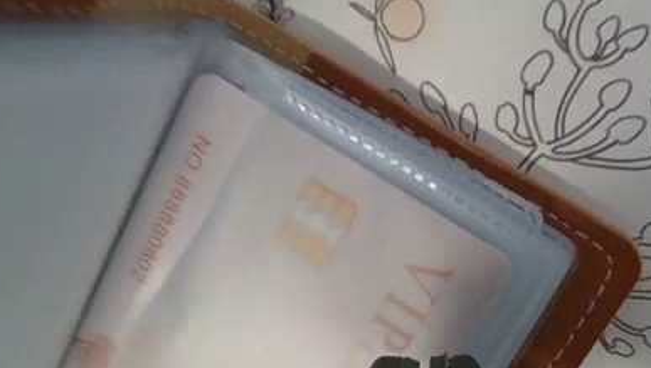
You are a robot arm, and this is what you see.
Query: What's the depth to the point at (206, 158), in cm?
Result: About 11.7 cm
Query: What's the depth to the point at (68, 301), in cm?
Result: About 12.6 cm
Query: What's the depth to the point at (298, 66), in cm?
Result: About 11.3 cm
